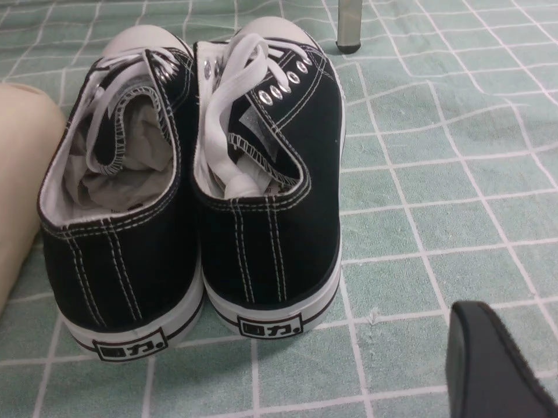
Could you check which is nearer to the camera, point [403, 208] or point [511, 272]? point [511, 272]
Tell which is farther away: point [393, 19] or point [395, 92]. point [393, 19]
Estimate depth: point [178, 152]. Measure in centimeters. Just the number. 24.3
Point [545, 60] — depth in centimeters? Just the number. 43.9
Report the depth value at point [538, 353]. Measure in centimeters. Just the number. 24.3
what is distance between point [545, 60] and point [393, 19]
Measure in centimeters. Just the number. 15.4
